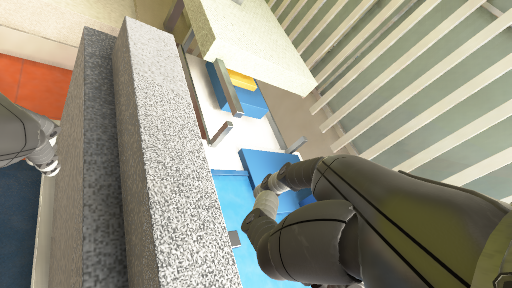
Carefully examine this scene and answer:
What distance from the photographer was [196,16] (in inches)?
37.84

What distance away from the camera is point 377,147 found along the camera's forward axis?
137.9 centimetres

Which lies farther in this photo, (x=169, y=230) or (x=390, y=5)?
(x=390, y=5)

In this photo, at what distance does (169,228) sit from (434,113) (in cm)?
134.9

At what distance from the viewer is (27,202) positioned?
2.143ft

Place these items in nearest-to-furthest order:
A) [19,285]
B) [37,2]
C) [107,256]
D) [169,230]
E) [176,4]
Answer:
[169,230] < [107,256] < [19,285] < [37,2] < [176,4]

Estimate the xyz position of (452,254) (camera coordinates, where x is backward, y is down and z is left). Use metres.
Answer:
(-0.047, 0.021, -0.037)

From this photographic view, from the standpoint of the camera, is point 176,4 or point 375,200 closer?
point 375,200

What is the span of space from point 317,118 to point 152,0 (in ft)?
4.971

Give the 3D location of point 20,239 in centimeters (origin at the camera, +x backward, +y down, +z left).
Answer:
(-60.4, 22.6, 55.8)

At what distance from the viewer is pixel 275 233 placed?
3.63 inches

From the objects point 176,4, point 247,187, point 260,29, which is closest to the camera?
point 247,187

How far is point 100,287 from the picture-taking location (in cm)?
24.9

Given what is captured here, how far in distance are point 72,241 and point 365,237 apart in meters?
0.358

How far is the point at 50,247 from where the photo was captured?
1.546 ft

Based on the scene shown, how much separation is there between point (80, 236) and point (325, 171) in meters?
0.286

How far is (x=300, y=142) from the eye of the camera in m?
1.098

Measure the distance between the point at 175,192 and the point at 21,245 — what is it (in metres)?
0.602

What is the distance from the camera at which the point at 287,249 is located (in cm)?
8.3

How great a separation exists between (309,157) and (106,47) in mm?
1575

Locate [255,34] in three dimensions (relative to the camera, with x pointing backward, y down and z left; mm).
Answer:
(-1098, -471, 2)

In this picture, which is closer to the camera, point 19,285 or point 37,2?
point 19,285

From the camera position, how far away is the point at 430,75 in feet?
4.032
